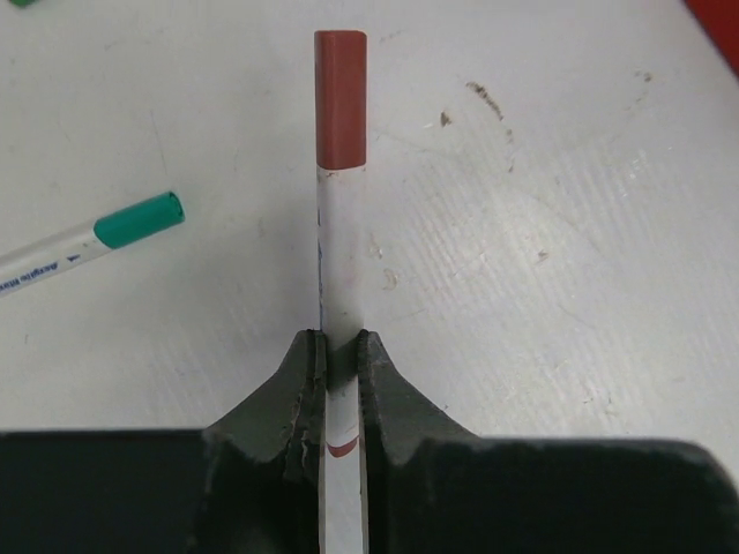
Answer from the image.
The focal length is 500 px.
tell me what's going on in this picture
a black gripper is holding a white marker with a brownish-red cap over a scuffed white surface, with a green-capped marker lying to the left.
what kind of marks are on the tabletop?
small brown smudges and faint scratches
Tell me the distance between the camera and point 98,61.
18.8 cm
40 cm — is point 278,297 closer than that to the camera? True or false?
true
How far away does the brown-red cap at 341,104 sit from the point where this was shot?
11.2 cm
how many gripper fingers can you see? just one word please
two
